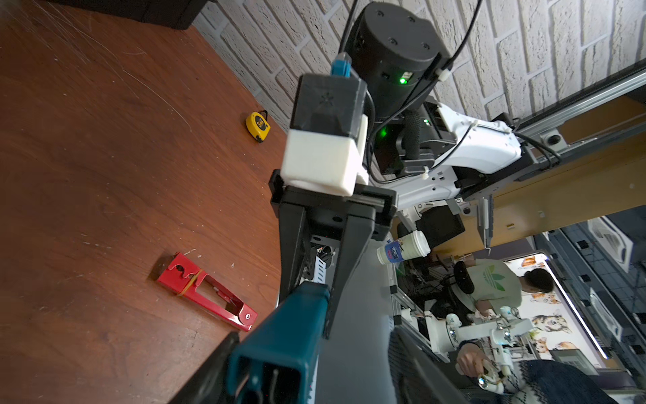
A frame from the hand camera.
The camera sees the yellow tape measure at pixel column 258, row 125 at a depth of 20.7in.
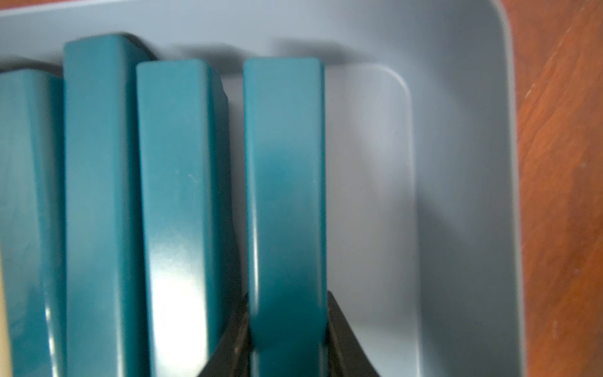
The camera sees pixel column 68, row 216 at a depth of 3.1in.
